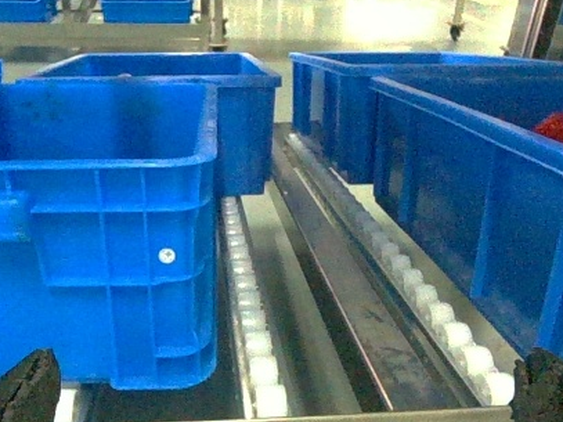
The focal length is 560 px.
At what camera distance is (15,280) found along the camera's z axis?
1.089ft

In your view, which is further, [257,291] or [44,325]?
[257,291]

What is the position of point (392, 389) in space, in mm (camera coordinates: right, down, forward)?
(72, 118, 368)

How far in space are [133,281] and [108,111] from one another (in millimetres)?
426

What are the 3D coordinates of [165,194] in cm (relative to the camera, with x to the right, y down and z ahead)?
(-7.0, -1.0, 32.5)

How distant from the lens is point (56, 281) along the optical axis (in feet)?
1.088

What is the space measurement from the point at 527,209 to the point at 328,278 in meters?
0.175

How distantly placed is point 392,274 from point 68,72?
0.641 m

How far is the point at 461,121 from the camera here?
520 mm

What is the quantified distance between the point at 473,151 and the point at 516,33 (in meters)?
0.707

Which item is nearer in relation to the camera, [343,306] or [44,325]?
[44,325]

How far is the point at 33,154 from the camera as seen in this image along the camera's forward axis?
2.337 ft

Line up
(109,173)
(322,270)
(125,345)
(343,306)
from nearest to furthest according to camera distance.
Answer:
(109,173), (125,345), (343,306), (322,270)

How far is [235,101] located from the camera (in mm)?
757

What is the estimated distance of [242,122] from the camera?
2.527ft

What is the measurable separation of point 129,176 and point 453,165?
0.351 meters

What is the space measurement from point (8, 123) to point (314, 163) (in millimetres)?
516

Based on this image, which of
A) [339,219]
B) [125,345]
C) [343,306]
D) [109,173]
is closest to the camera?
[109,173]

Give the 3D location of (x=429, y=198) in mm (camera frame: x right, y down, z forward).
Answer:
(159, -13, 623)

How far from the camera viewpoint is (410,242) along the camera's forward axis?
75.2 centimetres

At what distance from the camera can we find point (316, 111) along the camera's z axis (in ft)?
3.436

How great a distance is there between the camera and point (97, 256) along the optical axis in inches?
13.11
